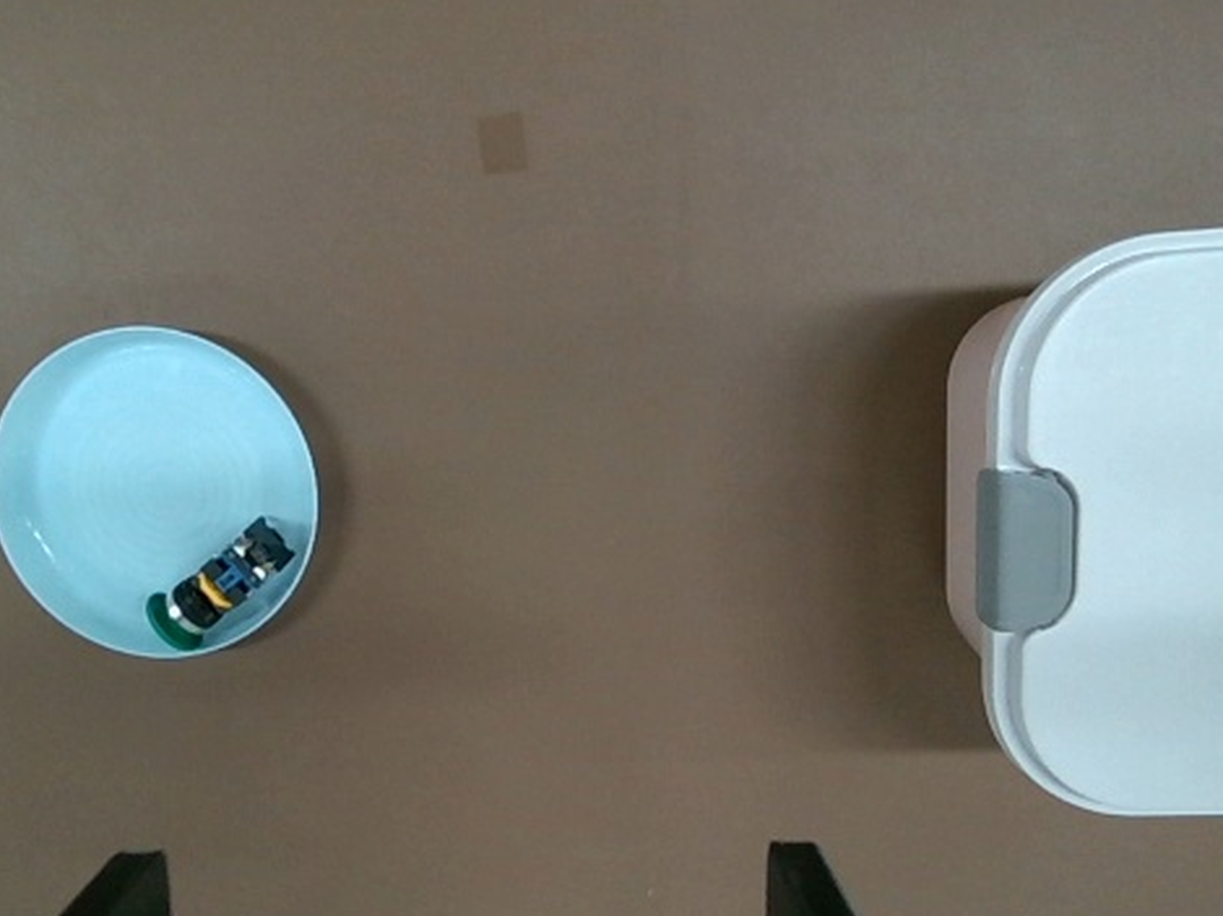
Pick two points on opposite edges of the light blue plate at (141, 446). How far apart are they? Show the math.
True span ≈ 18.3 cm
Edges: (153, 329), (153, 657)
Apparent span = 657 − 329 = 328 px
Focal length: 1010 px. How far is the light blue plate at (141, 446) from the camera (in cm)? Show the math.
Depth = focal length × true span ÷ apparent span = 1010 × 18.3 ÷ 328 = 56.4 cm
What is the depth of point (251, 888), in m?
0.609
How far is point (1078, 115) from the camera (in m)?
0.510
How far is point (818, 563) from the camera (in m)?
0.556
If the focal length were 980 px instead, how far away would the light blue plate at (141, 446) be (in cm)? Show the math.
Depth = focal length × true span ÷ apparent span = 980 × 18.3 ÷ 328 = 54.7 cm
